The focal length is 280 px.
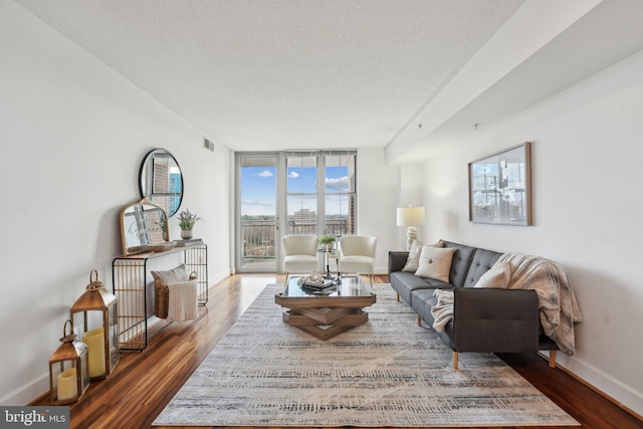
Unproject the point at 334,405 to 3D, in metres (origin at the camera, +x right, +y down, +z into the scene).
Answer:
(0.08, 1.22, 1.82)

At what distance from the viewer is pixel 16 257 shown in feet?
6.04

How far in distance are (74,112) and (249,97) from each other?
1624 millimetres

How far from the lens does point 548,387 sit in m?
2.02

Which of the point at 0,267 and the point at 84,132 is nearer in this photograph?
the point at 0,267

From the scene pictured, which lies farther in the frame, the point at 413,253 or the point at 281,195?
the point at 281,195

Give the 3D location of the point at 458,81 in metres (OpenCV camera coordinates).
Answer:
(1.30, -1.26, 2.70)

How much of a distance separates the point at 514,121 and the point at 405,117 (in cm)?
143

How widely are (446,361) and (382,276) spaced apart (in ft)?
11.1

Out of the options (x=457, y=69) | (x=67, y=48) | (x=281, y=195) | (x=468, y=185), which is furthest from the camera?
(x=281, y=195)

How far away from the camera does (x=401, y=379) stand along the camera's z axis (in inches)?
82.6

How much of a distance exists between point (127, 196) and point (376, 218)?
435 cm

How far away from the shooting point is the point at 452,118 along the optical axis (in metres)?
2.93

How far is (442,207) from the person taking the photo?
4.61 meters

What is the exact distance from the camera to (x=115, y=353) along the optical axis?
2.33 meters

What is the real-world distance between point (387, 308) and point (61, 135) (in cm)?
367

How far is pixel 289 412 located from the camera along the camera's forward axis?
5.75 feet

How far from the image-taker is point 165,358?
249 centimetres

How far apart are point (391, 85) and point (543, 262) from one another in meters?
2.14

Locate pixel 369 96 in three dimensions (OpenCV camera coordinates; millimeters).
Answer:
(550, -1355, 3285)

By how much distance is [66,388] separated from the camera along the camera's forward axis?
1.86 metres

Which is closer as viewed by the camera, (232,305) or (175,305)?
(175,305)

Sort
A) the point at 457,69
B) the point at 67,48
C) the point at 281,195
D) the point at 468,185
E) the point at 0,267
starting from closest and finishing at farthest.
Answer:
the point at 0,267 → the point at 67,48 → the point at 457,69 → the point at 468,185 → the point at 281,195
